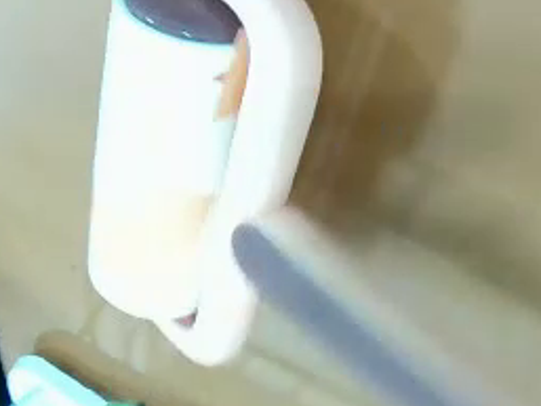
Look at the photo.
What's the difference between how far pixel [26, 343] is and how far pixel [373, 97] is from the camera? Give it in cm.
Answer: 22.4 centimeters.
Is it pixel [521, 116] or pixel [432, 291] that's closer to the camera?
Answer: Pixel [521, 116].
The roller at [182, 173] is how far from the camera? Give it in cm.
Answer: 20.5 centimeters.
